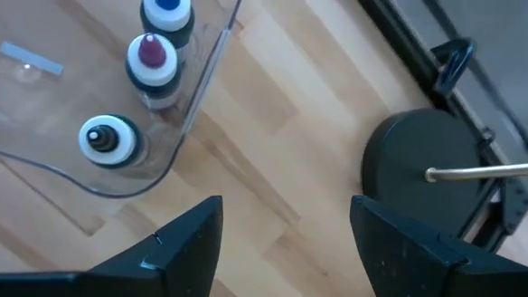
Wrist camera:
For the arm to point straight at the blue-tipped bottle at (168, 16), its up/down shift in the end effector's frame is 76 millimeters up.
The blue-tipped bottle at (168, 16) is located 144 millimeters from the end effector's fingertips.
